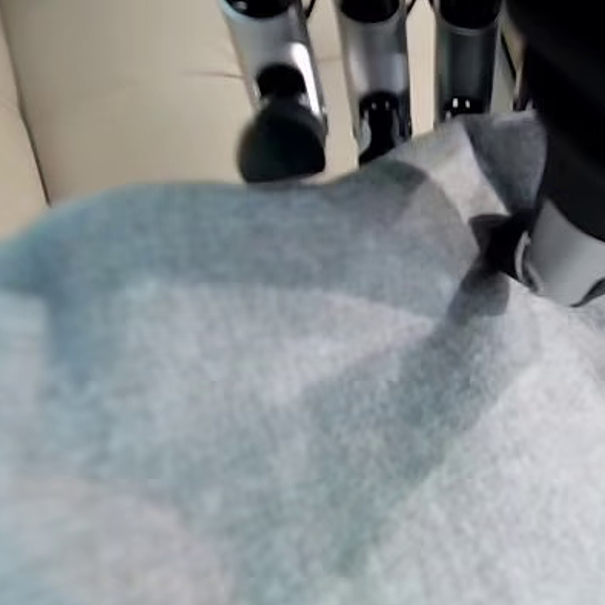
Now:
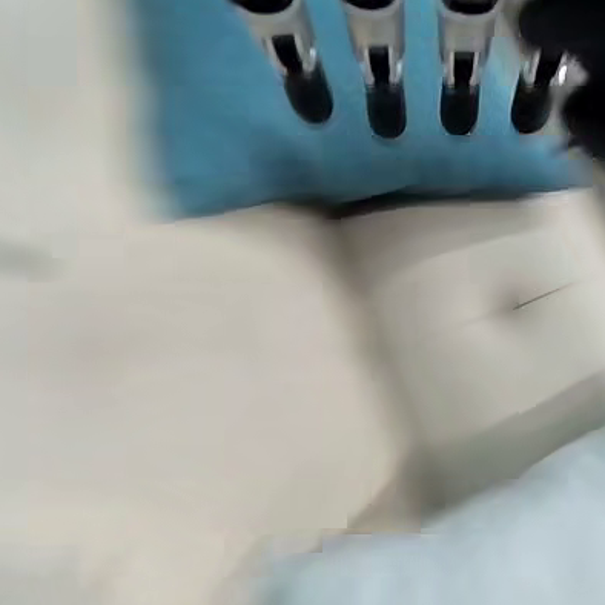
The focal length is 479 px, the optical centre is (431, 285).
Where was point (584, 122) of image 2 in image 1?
on the gripper
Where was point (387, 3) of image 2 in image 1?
on the gripper
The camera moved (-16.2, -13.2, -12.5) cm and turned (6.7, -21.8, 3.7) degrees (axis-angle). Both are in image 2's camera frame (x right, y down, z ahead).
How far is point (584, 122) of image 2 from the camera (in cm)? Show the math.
Same point in image 1: it moves with the camera, so can't triangulate
Estimated depth ~ 6.1 cm
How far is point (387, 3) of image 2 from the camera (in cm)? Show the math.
Same point in image 1: it moves with the camera, so can't triangulate
Estimated depth ~ 12.1 cm
